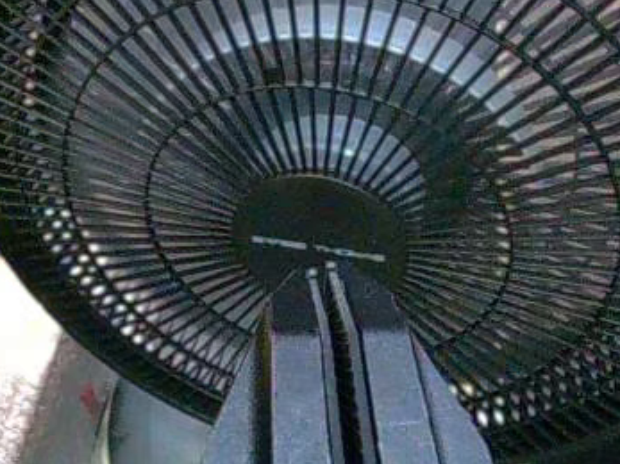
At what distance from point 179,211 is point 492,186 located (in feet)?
0.402

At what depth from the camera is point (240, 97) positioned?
0.282 m

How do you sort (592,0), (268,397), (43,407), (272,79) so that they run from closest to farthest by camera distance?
(268,397)
(592,0)
(272,79)
(43,407)

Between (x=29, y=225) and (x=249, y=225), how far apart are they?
0.390ft

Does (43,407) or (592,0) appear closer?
(592,0)

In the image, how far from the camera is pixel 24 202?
333mm

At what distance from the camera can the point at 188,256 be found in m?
0.309

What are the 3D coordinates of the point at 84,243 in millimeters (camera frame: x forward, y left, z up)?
(313, 99, -5)

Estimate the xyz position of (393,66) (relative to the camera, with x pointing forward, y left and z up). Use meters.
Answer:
(0.261, -0.030, 0.059)

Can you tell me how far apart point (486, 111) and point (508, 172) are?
0.026 metres

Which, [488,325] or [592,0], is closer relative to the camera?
[592,0]

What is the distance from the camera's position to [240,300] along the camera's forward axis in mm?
317

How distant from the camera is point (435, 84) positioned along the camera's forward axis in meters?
0.268

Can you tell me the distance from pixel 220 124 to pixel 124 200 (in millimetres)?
50

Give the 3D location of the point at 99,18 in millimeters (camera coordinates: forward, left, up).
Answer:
(269, 80, 82)

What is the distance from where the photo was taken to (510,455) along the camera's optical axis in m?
0.319

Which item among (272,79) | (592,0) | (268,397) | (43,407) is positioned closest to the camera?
(268,397)

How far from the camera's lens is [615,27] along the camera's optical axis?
0.770ft

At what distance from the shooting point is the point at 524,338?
29.7cm

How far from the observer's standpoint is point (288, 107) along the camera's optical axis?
0.927 feet

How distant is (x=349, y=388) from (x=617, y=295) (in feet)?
0.714

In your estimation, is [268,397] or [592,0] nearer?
[268,397]
